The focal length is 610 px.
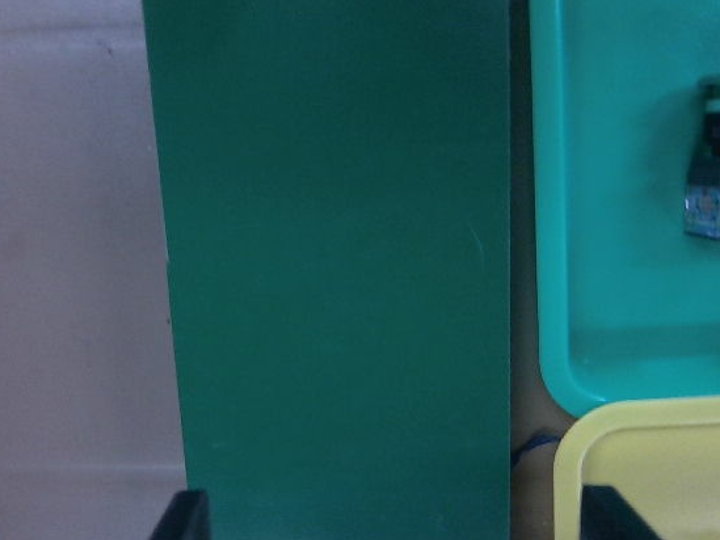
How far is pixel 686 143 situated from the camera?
1.026 ft

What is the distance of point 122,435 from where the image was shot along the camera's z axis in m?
0.353

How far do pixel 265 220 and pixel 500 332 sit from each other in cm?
11.2

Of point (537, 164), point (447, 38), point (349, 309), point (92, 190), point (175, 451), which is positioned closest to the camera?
point (447, 38)

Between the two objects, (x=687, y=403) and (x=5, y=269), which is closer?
(x=687, y=403)

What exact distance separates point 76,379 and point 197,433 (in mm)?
118

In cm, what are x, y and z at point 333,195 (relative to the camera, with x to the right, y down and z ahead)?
(-1.1, -3.1, 25.5)

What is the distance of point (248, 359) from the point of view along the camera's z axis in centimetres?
26.8

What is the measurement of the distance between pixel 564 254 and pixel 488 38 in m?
0.113

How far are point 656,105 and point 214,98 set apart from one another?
219 mm

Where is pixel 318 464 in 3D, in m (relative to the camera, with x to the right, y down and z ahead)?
(-0.019, 0.089, 0.275)

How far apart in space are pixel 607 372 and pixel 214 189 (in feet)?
0.738

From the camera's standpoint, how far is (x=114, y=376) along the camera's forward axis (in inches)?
13.68

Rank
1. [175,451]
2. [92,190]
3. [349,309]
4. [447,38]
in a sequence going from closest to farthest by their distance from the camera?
[447,38] < [349,309] < [92,190] < [175,451]

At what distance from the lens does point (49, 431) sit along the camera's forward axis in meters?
0.354

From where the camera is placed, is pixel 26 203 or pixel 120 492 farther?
pixel 120 492

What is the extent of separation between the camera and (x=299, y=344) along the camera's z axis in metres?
0.266

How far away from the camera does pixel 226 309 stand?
265mm

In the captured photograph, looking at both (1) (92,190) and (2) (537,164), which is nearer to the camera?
(2) (537,164)

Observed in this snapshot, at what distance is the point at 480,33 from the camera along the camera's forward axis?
0.793 feet

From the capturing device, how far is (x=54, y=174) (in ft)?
1.084

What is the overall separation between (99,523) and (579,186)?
0.339 meters

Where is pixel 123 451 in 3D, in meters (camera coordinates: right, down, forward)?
(-0.139, 0.107, 0.355)
